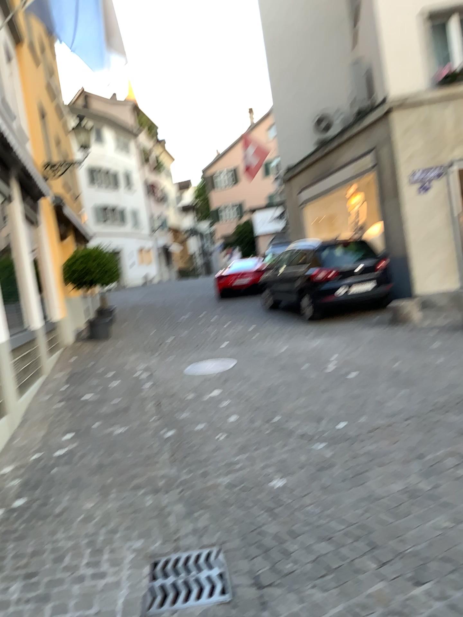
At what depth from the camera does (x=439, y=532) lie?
2553mm

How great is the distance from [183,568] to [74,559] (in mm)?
610

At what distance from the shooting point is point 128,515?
3.16m

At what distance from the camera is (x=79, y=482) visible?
3.73 metres

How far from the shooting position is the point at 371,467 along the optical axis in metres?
3.40

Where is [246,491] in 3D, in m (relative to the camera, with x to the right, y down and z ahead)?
(0.10, 1.22, 3.28)

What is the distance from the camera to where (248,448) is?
404cm

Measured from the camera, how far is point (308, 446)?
394 cm

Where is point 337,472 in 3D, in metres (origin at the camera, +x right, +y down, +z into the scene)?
(0.71, 1.13, 3.39)

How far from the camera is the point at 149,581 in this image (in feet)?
8.15

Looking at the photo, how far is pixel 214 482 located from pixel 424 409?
79.5 inches

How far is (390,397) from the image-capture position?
191 inches

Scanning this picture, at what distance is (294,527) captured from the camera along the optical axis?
2746 millimetres

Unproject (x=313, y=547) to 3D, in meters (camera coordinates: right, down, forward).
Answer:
(0.41, 1.22, 2.54)
